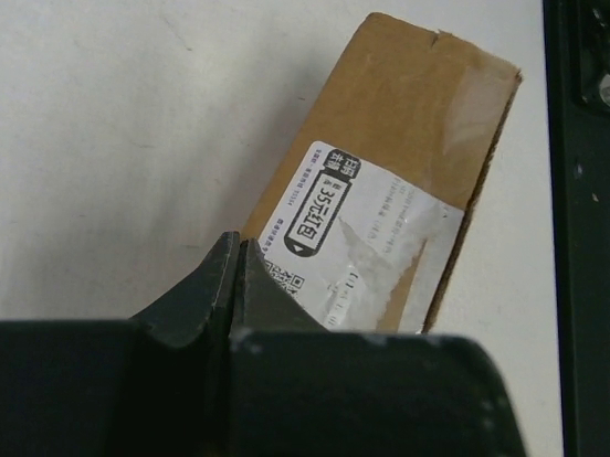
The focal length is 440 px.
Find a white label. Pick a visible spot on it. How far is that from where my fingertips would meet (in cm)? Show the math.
Where the fingertips would meet: at (239, 247), depth ≈ 14.9 cm
White label: at (348, 225), depth ≈ 16.6 cm
Ahead = object depth - fingertip depth = 16.6 - 14.9 = 1.7 cm
Right of the fingertips ≈ 4.1 cm
Down from the fingertips ≈ -0.6 cm
Straight-line distance = √(ahead² + right² + down²) = √(1.7² + 4.1² + (-0.6)²) = 4.5 cm
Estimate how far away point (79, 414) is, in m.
0.030
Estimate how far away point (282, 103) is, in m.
0.244
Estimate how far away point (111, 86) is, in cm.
20.8
